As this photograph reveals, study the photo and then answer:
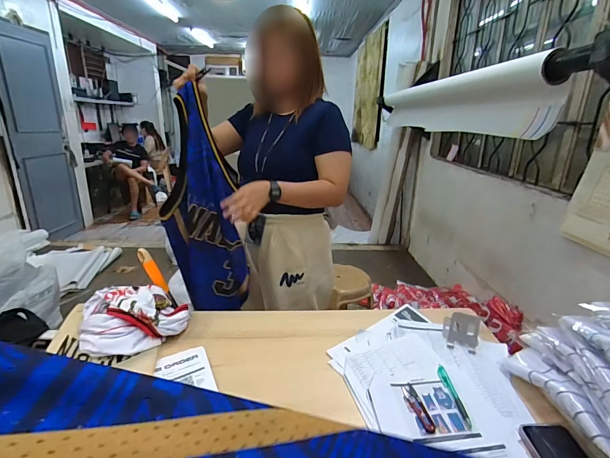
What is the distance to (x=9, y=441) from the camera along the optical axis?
148 mm

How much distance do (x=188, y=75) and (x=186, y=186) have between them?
0.266m

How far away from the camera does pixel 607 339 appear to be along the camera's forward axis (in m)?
0.546

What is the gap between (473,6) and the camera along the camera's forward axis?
7.509 ft

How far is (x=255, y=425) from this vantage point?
7.74 inches

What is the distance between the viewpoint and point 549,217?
1.430 meters

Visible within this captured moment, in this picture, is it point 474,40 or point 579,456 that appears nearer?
point 579,456

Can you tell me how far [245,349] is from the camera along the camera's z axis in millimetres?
748

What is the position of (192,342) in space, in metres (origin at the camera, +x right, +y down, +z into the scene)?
(-0.254, 0.256, 0.766)

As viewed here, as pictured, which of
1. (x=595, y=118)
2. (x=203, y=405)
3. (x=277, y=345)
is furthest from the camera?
(x=595, y=118)

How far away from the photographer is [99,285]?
241.7 cm

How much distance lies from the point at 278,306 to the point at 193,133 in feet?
1.808

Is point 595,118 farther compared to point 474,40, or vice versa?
point 474,40

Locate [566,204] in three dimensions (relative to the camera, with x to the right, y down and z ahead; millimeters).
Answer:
(1031, -97, 1335)

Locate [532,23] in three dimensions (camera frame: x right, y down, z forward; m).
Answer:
(1.171, -1.055, 1.744)

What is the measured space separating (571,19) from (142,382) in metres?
2.053

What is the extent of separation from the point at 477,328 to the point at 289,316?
44.1 centimetres

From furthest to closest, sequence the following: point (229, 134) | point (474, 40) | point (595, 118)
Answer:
1. point (474, 40)
2. point (595, 118)
3. point (229, 134)

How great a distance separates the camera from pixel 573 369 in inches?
22.93

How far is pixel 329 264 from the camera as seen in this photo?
1.127 metres

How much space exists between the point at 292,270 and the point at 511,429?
628 millimetres

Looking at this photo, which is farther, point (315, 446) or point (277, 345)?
point (277, 345)

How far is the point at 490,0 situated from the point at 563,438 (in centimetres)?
245.1
